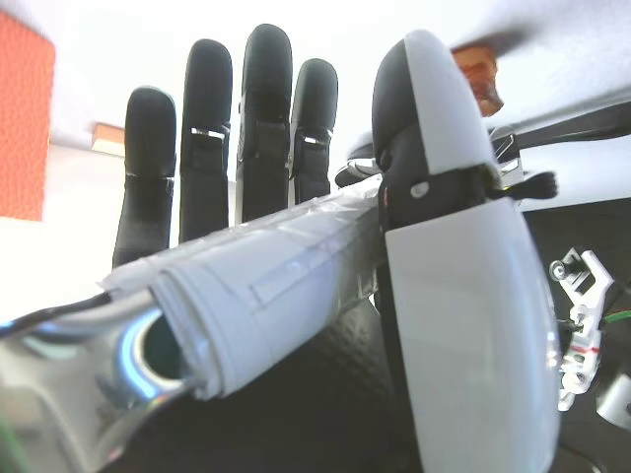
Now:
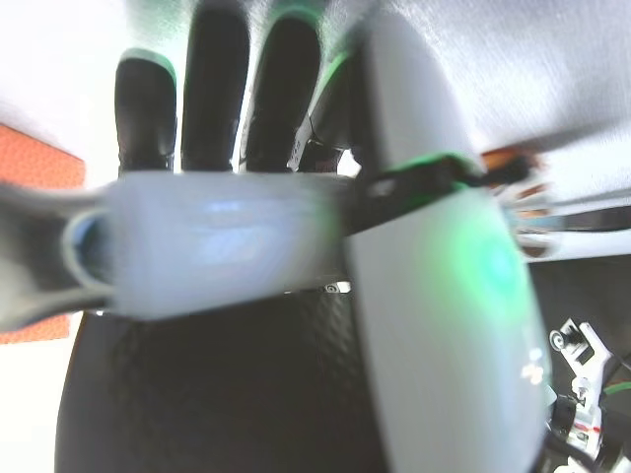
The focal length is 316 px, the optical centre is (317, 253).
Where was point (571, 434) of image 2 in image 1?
[567, 357]
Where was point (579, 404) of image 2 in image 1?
[577, 331]
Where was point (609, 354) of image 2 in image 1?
[611, 280]
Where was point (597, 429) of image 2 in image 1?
[596, 349]
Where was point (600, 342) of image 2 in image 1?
[603, 268]
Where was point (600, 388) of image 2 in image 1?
[600, 315]
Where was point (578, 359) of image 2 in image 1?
[578, 289]
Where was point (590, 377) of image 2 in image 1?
[589, 305]
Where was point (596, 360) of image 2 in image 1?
[597, 287]
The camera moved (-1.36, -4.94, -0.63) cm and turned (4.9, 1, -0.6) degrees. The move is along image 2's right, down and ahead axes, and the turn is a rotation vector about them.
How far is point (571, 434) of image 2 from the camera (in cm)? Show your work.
Same point in image 1: (567, 357)
Lens distortion: too large to triangulate
Depth by eye ≈ 28.0 cm
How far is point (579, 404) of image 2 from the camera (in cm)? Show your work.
Same point in image 1: (577, 331)
Lens distortion: too large to triangulate
Depth by eye ≈ 30.0 cm
